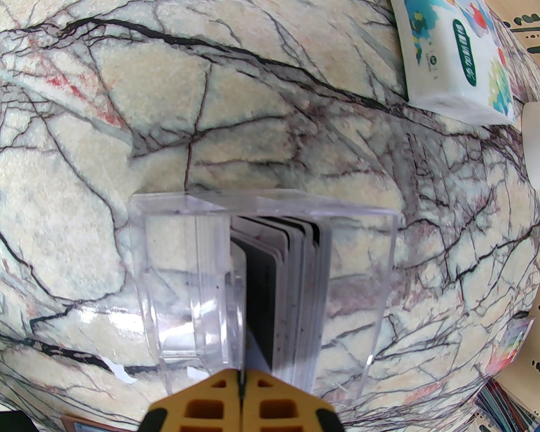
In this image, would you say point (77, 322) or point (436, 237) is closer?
point (77, 322)

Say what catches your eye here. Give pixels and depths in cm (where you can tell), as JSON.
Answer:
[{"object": "credit cards", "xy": [295, 287], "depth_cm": 9.9}, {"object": "clear stand", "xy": [177, 274]}]

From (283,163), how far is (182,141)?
0.186 feet

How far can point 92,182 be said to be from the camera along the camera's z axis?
0.142 m

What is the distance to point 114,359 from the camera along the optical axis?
164 mm

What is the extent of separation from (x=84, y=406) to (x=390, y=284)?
270 millimetres

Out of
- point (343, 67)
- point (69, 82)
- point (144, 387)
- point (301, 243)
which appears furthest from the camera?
point (144, 387)

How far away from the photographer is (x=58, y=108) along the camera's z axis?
13.1cm

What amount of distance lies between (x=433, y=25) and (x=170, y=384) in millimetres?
295

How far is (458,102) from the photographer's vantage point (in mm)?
119

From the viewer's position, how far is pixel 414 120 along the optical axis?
16.1cm

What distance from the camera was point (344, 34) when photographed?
144mm

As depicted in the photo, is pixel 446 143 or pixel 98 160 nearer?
pixel 98 160

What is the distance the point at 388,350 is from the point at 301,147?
180 millimetres

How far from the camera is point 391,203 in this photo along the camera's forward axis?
0.553 ft

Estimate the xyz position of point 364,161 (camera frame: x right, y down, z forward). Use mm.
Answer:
(74, -35, 161)

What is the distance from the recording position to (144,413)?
17.6 cm

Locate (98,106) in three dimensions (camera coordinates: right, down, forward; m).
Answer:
(-0.083, -0.063, 0.135)
